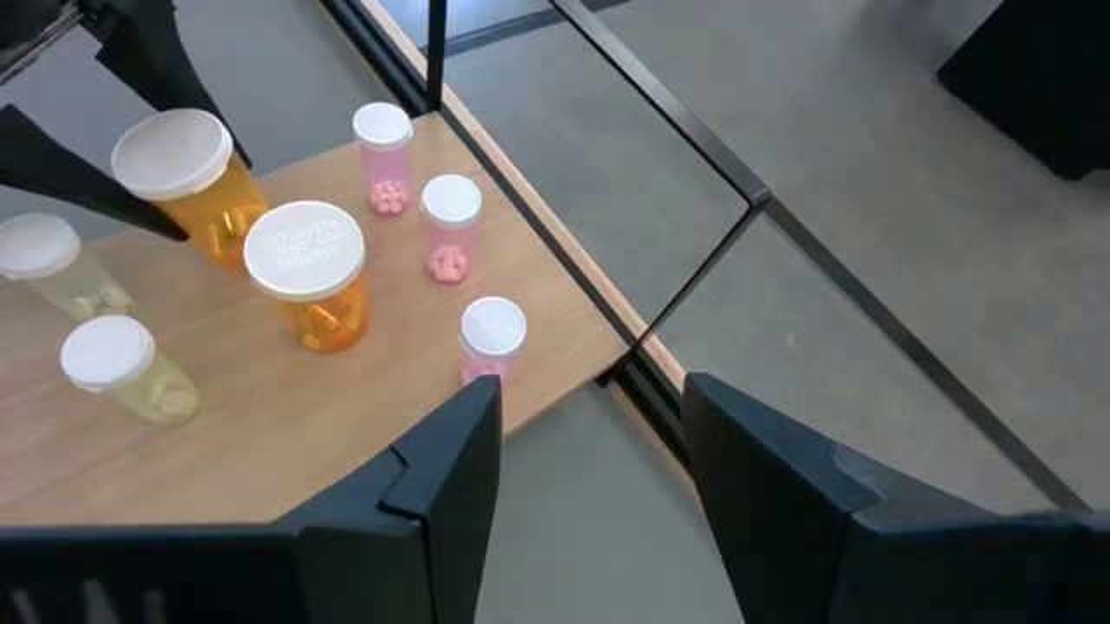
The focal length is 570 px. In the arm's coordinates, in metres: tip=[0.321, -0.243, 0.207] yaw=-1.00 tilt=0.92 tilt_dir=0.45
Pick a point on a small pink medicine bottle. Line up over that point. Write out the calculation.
Small pink medicine bottle: pixel (384, 127)
Spot straight below the gripper: (510, 546)
Offset right in the image: about -0.075 m
Offset up in the image: about 0.170 m
Image right, in the arm's axes = (cos(yaw), sin(yaw)) = (cos(-1.00), sin(-1.00)) = (0.540, -0.841)
Image up, in the arm's axes = (-sin(yaw), cos(yaw)) = (0.841, 0.540)
Move = offset right * image right + offset up * image up = -0.075 * (0.540, -0.841) + 0.170 * (0.841, 0.540) = (0.102, 0.155) m
Goal = tip + move = (0.321, -0.243) + (0.102, 0.155) = (0.423, -0.088) m
Distance to move = sqrt(0.102^2 + 0.155^2) = 0.186 m
Lined up already (within 0.02 m)? 0.186 >= 0.02, so no
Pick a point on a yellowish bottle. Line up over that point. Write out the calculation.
Yellowish bottle: pixel (113, 363)
Spot straight below the gripper: (510, 546)
Offset right in the image: about -0.148 m
Offset up in the image: about 0.044 m
Image right, in the arm's axes = (cos(yaw), sin(yaw)) = (cos(-1.00), sin(-1.00)) = (0.540, -0.841)
Image up, in the arm's axes = (-sin(yaw), cos(yaw)) = (0.841, 0.540)
Move = offset right * image right + offset up * image up = -0.148 * (0.540, -0.841) + 0.044 * (0.841, 0.540) = (-0.043, 0.148) m
Goal = tip + move = (0.321, -0.243) + (-0.043, 0.148) = (0.278, -0.095) m
Distance to move = sqrt((-0.043)^2 + 0.148^2) = 0.154 m
Lined up already (within 0.02 m)? 0.154 >= 0.02, so no
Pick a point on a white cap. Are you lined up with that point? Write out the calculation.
White cap: pixel (302, 248)
Spot straight below the gripper: (510, 546)
Offset right in the image: about -0.094 m
Offset up in the image: about 0.096 m
Image right, in the arm's axes = (cos(yaw), sin(yaw)) = (cos(-1.00), sin(-1.00)) = (0.540, -0.841)
Image up, in the arm's axes = (-sin(yaw), cos(yaw)) = (0.841, 0.540)
Move = offset right * image right + offset up * image up = -0.094 * (0.540, -0.841) + 0.096 * (0.841, 0.540) = (0.030, 0.131) m
Goal = tip + move = (0.321, -0.243) + (0.030, 0.131) = (0.351, -0.112) m
Distance to move = sqrt(0.030^2 + 0.131^2) = 0.134 m
Lined up (within 0.02 m)? 0.134 >= 0.02, so no
